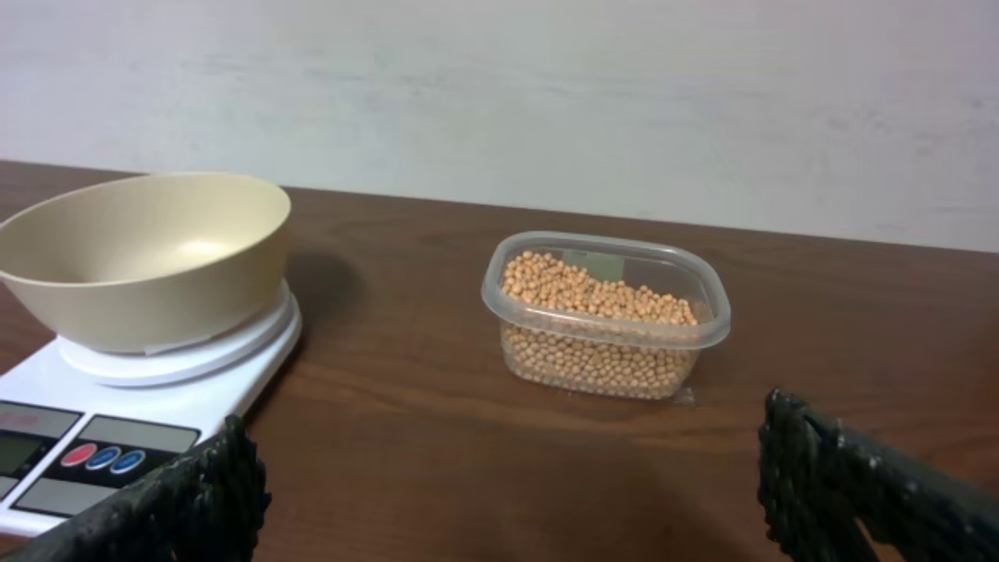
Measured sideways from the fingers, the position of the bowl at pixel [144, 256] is 26.7 centimetres left.
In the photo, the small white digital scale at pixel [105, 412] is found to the left of the gripper.
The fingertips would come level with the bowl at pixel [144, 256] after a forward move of 27.9 centimetres.
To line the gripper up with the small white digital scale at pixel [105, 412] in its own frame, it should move 22.3 centimetres left and 11.8 centimetres down.
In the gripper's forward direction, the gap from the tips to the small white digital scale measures 15.5 centimetres.
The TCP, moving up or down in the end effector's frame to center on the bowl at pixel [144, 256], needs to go 7.2 centimetres down.
